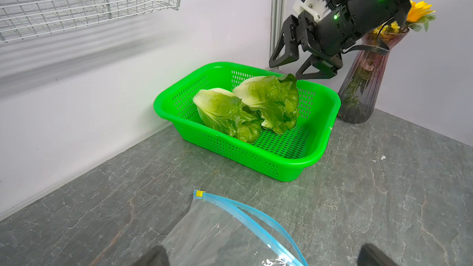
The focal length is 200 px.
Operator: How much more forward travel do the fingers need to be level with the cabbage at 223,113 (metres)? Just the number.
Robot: 0.329
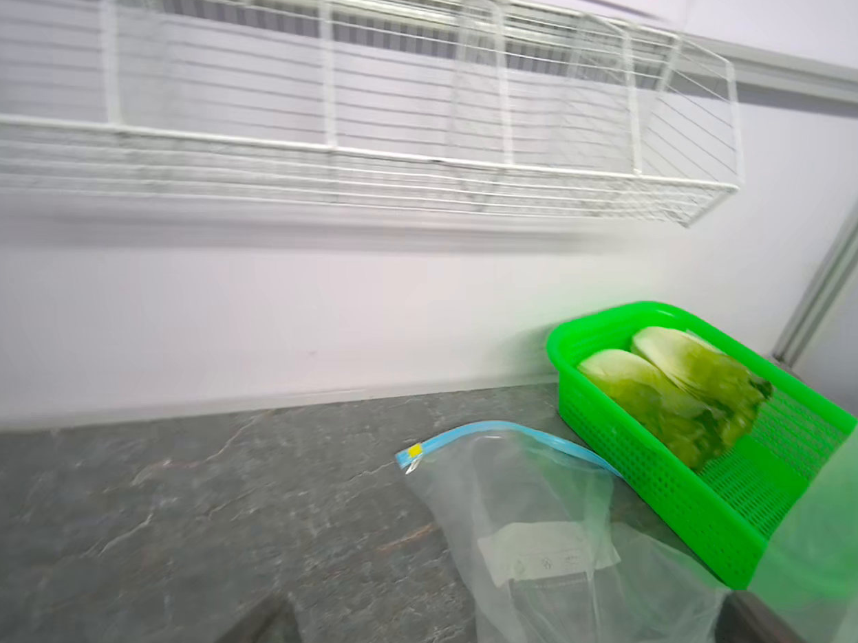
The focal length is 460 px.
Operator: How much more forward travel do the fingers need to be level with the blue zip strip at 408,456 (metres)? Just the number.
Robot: 0.346
